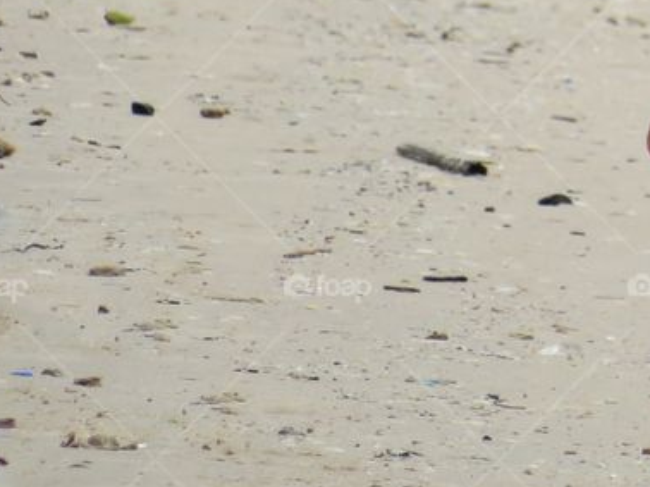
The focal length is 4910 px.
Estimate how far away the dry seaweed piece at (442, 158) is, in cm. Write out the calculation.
Opposite edges: (396, 151), (489, 171)
True size ≈ 16.1 cm
Apparent size = √((489 − 396)² + (171 − 151)²) = 95 px
Depth = focal length × true size ÷ apparent size = 4910 × 16.1 ÷ 95 = 832.1 cm
